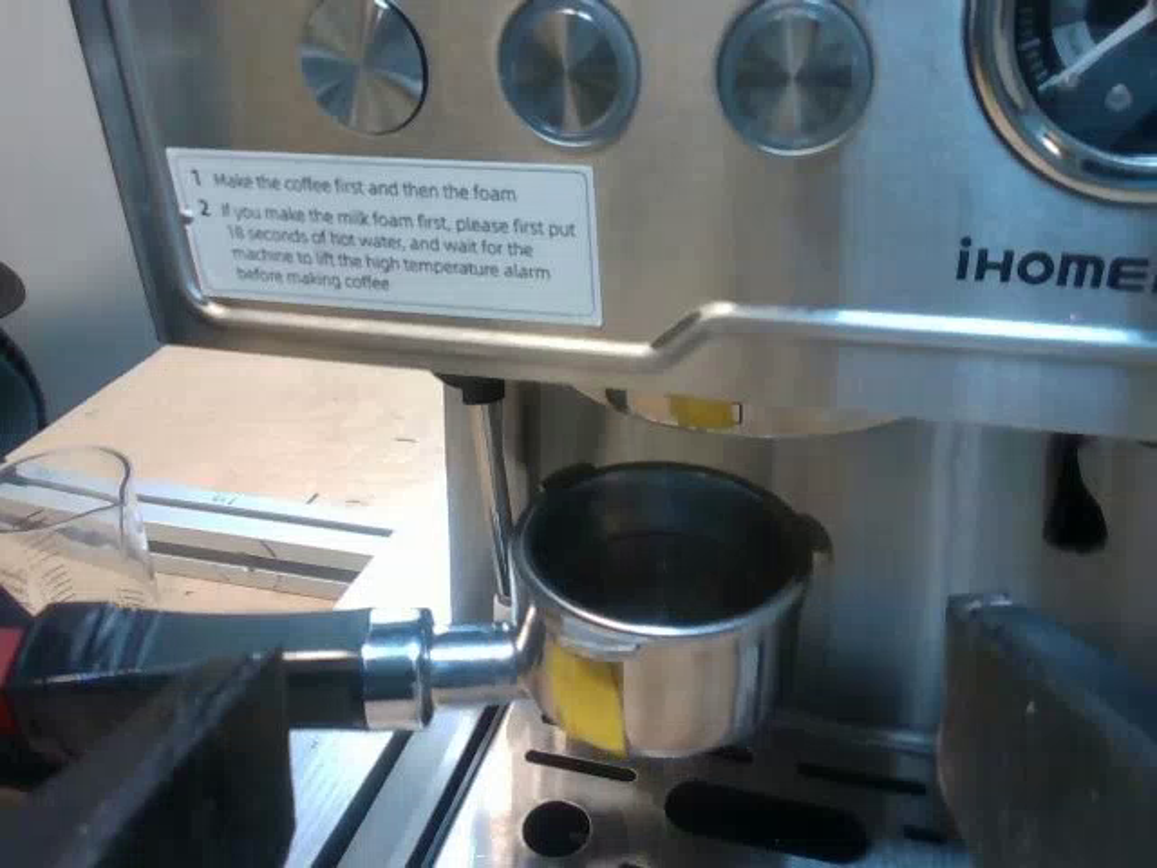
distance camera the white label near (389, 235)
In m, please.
0.171 m or so.

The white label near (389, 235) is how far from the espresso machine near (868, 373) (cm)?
7.6 cm or so.

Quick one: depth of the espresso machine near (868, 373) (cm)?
Its depth is about 16.1 cm.

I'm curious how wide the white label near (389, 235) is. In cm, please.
Somewhere near 2.5 cm.

